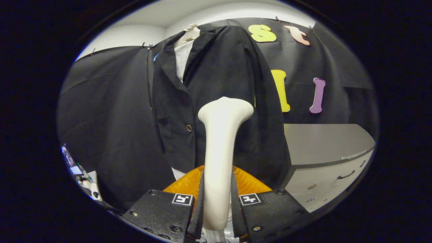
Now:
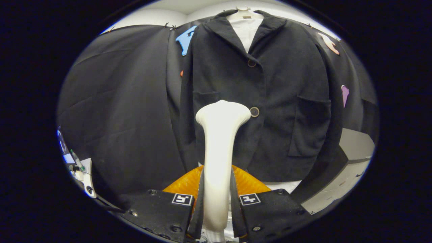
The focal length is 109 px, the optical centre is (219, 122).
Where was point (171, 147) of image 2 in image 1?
[163, 158]
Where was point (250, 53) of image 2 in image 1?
[184, 80]
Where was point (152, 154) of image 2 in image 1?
[147, 165]
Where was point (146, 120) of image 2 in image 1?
[138, 136]
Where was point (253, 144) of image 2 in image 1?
[193, 152]
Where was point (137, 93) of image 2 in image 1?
[127, 114]
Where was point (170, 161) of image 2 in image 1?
[164, 170]
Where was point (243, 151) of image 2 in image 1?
[189, 157]
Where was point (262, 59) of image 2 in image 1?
[190, 86]
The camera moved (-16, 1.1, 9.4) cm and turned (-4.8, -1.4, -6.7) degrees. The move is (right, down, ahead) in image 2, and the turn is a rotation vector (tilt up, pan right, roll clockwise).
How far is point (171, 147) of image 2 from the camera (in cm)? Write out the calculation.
Same point in image 1: (163, 158)
Lens distortion: too large to triangulate
Depth by eye ≈ 94.6 cm
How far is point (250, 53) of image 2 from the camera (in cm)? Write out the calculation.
Same point in image 1: (184, 80)
Lens distortion: too large to triangulate
Depth by eye ≈ 20.3 cm
